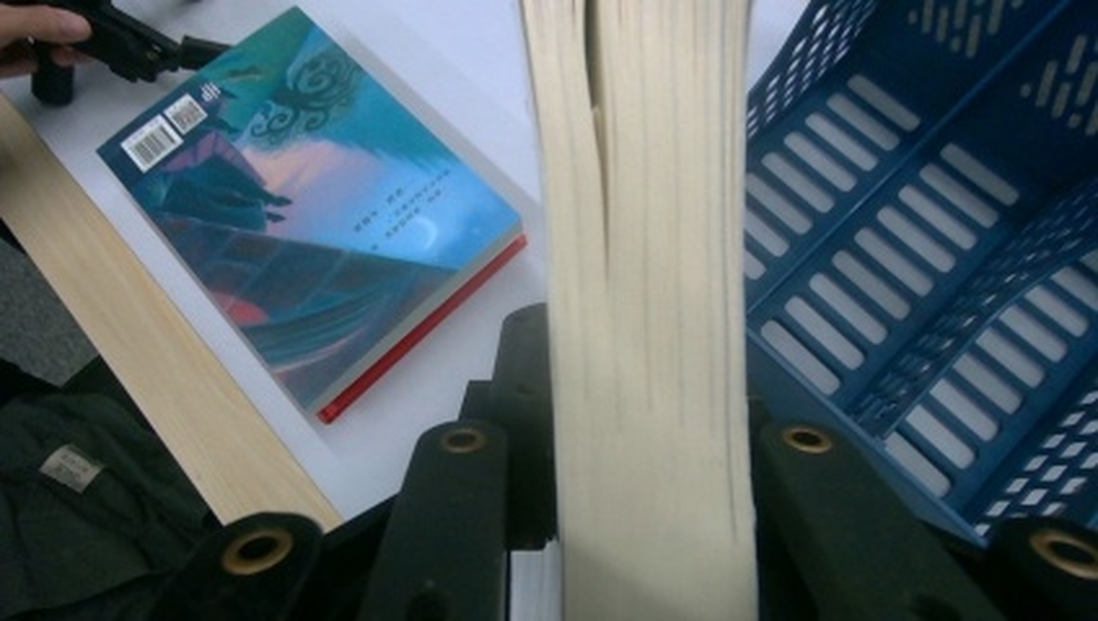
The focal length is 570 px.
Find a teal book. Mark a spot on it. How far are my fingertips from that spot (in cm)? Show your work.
Where the fingertips would meet: at (592, 344), depth ≈ 11.2 cm
Teal book: at (337, 228), depth ≈ 34.4 cm
Ahead = object depth − fingertip depth = 34.4 − 11.2 = 23.2 cm
Right of the fingertips ≈ -13.7 cm
Down from the fingertips ≈ -5.7 cm
Total distance = √(ahead² + right² + down²) = √(23.2² + (-13.7)² + (-5.7)²) = 27.5 cm
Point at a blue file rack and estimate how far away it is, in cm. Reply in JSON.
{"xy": [920, 213], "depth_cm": 37.6}
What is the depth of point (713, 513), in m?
0.067
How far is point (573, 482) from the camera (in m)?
0.069
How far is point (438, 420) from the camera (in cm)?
35.5
